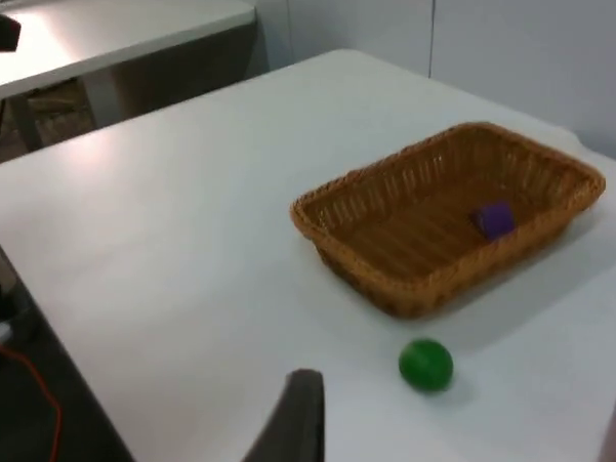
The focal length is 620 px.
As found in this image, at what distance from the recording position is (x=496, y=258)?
1.898 feet

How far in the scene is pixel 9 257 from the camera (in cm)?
71.3

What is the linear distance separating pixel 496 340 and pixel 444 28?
0.598m

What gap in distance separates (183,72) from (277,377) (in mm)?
1190

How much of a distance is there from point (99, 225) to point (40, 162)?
21.0 cm

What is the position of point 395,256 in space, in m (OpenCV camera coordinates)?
(0.092, 0.027, 0.660)

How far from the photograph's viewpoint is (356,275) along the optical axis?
0.574 meters

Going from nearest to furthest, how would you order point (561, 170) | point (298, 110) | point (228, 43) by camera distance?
point (561, 170), point (298, 110), point (228, 43)

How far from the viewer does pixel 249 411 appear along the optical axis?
51.8cm

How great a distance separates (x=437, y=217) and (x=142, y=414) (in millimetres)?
381

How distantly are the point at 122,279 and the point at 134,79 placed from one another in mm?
1026

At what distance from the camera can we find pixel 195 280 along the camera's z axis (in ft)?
2.163

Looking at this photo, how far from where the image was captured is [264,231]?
28.58 inches

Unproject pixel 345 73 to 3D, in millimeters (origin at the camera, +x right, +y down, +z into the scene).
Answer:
(66, -276, 1099)

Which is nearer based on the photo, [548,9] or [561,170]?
[561,170]

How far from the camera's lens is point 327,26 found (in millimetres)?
1221

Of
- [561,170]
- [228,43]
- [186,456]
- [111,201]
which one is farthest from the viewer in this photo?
[228,43]

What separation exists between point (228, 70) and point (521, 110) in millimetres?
826

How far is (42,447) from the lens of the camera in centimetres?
136.8

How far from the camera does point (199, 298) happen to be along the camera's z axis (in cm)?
63.6

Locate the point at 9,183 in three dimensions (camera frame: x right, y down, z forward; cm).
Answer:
(-40.0, -6.3, 85.0)

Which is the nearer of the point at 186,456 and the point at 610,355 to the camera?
the point at 186,456

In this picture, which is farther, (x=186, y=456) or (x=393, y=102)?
(x=393, y=102)
